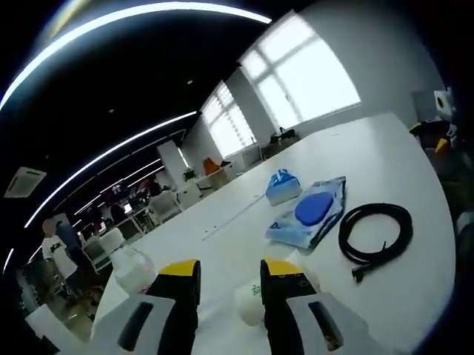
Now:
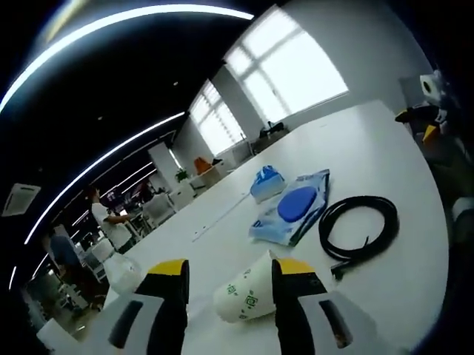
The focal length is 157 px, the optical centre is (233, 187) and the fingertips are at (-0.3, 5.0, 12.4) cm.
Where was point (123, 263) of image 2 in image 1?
[133, 256]
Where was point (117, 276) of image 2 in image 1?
[125, 270]
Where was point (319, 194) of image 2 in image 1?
[336, 199]
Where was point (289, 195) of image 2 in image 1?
[306, 199]
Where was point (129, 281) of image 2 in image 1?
[139, 277]
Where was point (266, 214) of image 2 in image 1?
[283, 217]
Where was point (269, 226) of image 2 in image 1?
[287, 229]
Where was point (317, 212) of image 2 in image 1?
[335, 217]
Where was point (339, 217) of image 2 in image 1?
[356, 223]
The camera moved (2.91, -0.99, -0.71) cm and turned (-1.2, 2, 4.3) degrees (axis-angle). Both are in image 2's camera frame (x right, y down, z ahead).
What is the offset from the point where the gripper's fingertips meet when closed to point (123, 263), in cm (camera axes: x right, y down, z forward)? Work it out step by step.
In image 1: (133, 256)
Lens distortion: too large to triangulate
Estimated depth ≈ 15.1 cm
Right of the camera ≈ -14.7 cm
Down from the camera ≈ 10.1 cm
From the fingertips = (right, down, depth) - fingertips = (-14.7, 10.1, 15.1) - (-0.3, 5.0, 12.4) = (-14.4, 5.1, 2.7) cm
Between the fingers? no
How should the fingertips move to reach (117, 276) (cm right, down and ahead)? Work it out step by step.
In image 1: (125, 270)
Lens distortion: too large to triangulate
Estimated depth ≈ 13.3 cm
Right of the camera ≈ -14.8 cm
Down from the camera ≈ 11.4 cm
From the fingertips = (right, down, depth) - fingertips = (-14.8, 11.4, 13.3) - (-0.3, 5.0, 12.4) = (-14.5, 6.4, 0.9) cm
Between the fingers? no
